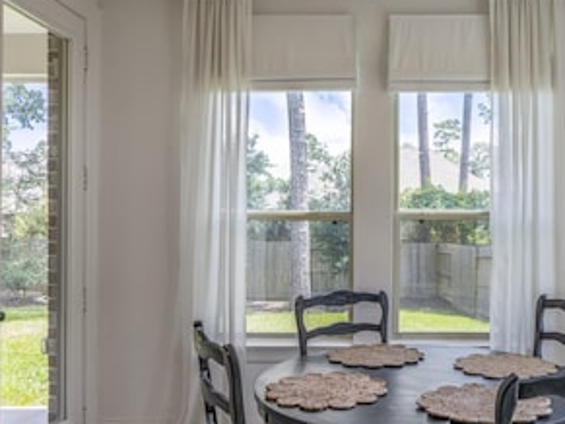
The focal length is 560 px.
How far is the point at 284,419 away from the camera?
5.55 feet

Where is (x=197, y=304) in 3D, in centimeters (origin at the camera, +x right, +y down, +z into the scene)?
(-45, 52, 331)

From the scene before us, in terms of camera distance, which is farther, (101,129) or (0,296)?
(101,129)

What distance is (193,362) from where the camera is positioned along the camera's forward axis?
3308 millimetres

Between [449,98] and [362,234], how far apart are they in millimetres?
959

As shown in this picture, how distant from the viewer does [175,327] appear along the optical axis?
3.39m

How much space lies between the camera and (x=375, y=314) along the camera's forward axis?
324cm

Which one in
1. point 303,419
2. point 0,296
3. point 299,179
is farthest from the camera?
point 299,179

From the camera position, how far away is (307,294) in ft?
11.1

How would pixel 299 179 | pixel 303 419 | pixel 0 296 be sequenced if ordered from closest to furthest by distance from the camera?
pixel 303 419 < pixel 0 296 < pixel 299 179

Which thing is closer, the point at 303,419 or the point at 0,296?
the point at 303,419

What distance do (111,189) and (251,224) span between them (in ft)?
2.74

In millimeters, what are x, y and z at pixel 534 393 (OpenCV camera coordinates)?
(577, 418, 1195)

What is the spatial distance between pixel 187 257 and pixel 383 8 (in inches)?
72.0

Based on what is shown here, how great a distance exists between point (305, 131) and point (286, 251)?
73 cm

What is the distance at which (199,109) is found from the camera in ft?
11.0

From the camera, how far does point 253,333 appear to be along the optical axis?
3464 millimetres

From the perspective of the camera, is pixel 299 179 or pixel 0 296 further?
pixel 299 179

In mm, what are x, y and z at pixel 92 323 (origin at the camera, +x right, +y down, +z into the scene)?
(-1052, 648, 3545)

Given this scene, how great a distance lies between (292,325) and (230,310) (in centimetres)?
40

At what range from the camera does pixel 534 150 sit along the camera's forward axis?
9.58 feet

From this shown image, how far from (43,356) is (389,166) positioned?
2.10 m

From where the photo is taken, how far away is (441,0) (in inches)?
125
